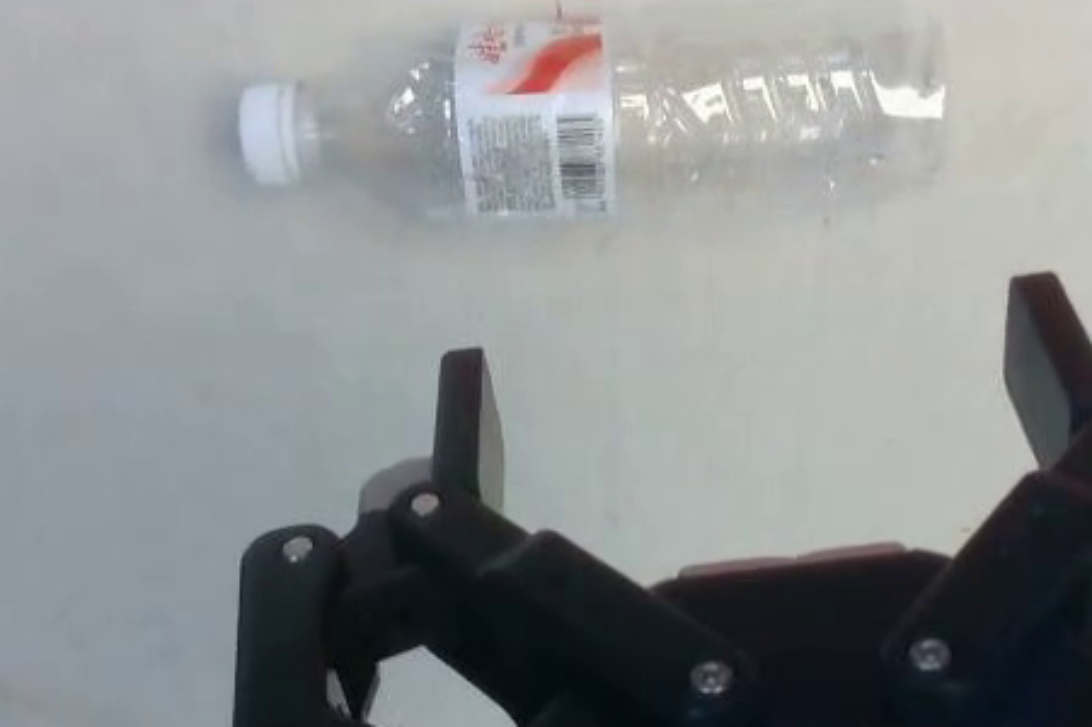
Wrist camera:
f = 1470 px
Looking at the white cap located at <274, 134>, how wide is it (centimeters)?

Somewhere near 2.6 centimeters.

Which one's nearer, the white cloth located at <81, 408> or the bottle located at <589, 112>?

the bottle

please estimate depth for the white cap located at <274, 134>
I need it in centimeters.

About 47.7 centimeters from the camera.

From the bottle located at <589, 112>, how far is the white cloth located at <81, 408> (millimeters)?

~256 millimeters

